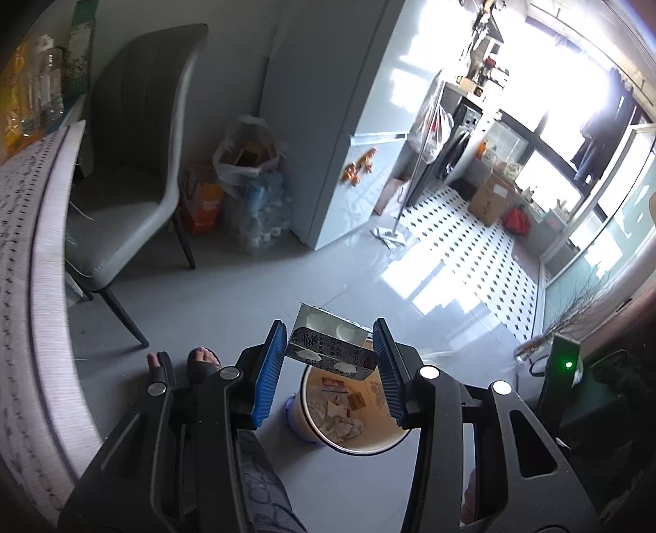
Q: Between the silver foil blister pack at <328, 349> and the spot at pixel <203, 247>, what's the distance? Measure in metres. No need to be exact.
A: It comes to 1.04 m.
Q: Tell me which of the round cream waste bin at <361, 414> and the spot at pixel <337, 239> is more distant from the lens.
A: The spot at pixel <337, 239> sits farther back.
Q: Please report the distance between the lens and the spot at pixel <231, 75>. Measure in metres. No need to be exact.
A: Depth: 0.75 m.
